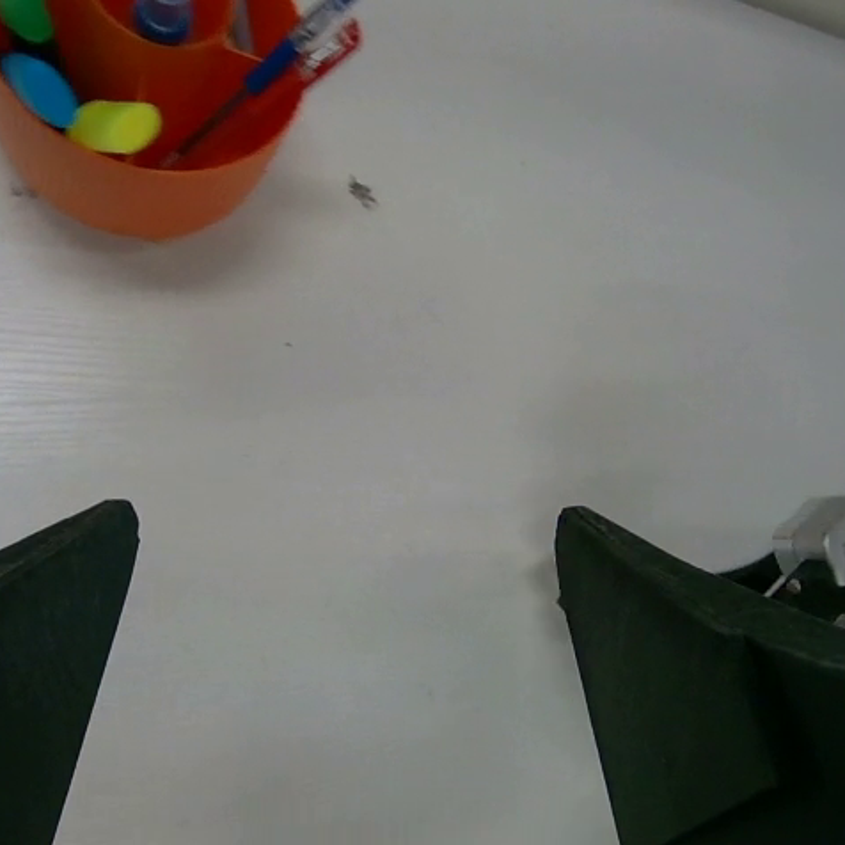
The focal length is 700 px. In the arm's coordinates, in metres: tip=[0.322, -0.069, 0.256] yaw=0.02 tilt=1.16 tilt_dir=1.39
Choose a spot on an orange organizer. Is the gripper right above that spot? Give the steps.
Orange organizer: at (128, 196)
Going straight down, the gripper lands at: (164, 563)
Offset right in the image ~ -0.040 m
Offset up in the image ~ 0.159 m
Image right, in the arm's axes = (cos(yaw), sin(yaw)) = (cos(0.02), sin(0.02)) = (1.000, 0.020)
Image up, in the arm's axes = (-sin(yaw), cos(yaw)) = (-0.020, 1.000)
Move = offset right * image right + offset up * image up = -0.040 * (1.000, 0.020) + 0.159 * (-0.020, 1.000) = (-0.043, 0.158) m
Goal = tip + move = (0.322, -0.069) + (-0.043, 0.158) = (0.279, 0.089) m
Length of the move = sqrt((-0.043)**2 + 0.158**2) = 0.164 m
Lined up (within 0.02 m)? 0.164 >= 0.02, so no
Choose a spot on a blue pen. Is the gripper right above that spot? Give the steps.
Blue pen: at (258, 80)
Going straight down, the gripper lands at: (164, 563)
Offset right in the image ~ 0.010 m
Offset up in the image ~ 0.218 m
Image right, in the arm's axes = (cos(yaw), sin(yaw)) = (cos(0.02), sin(0.02)) = (1.000, 0.020)
Image up, in the arm's axes = (-sin(yaw), cos(yaw)) = (-0.020, 1.000)
Move = offset right * image right + offset up * image up = 0.010 * (1.000, 0.020) + 0.218 * (-0.020, 1.000) = (0.006, 0.218) m
Goal = tip + move = (0.322, -0.069) + (0.006, 0.218) = (0.328, 0.149) m
Length of the move = sqrt(0.006**2 + 0.218**2) = 0.218 m
Lined up (within 0.02 m)? 0.218 >= 0.02, so no
